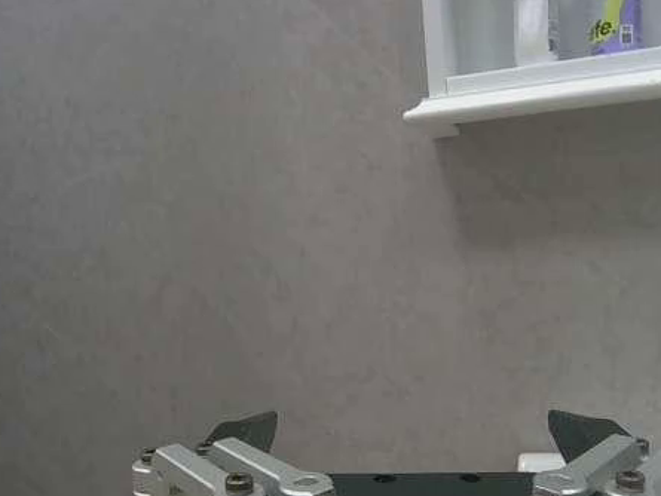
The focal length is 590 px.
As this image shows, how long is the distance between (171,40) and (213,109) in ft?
0.342

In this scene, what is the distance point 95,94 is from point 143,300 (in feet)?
0.934

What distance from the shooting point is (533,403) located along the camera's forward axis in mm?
632

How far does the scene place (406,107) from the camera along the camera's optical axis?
0.667 m

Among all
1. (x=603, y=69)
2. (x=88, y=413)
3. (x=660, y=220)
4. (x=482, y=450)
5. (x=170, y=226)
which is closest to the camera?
(x=603, y=69)

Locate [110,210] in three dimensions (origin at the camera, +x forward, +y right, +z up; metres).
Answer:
(0.838, -0.300, 0.050)

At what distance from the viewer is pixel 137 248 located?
2.711 feet

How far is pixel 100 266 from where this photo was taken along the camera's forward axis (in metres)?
0.854

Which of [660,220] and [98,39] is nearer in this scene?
[660,220]

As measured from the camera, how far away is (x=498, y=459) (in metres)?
0.652

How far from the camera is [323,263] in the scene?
71.8 cm

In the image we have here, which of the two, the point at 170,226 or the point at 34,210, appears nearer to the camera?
the point at 170,226

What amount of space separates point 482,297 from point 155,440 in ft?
1.700

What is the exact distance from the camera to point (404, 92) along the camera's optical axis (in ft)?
2.182

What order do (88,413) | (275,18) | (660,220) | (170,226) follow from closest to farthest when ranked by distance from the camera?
(660,220), (275,18), (170,226), (88,413)

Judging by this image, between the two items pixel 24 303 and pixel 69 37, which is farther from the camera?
pixel 24 303

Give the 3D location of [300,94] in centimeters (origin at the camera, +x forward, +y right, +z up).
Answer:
(71.4, -3.4, 18.1)

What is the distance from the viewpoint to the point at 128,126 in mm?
814

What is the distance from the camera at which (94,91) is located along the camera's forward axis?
32.74 inches

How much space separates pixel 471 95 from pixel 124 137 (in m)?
0.495

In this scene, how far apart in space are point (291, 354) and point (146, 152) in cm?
33.0

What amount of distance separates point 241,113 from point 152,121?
5.27 inches

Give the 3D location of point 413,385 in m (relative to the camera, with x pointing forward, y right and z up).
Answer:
(0.684, 0.099, -0.164)
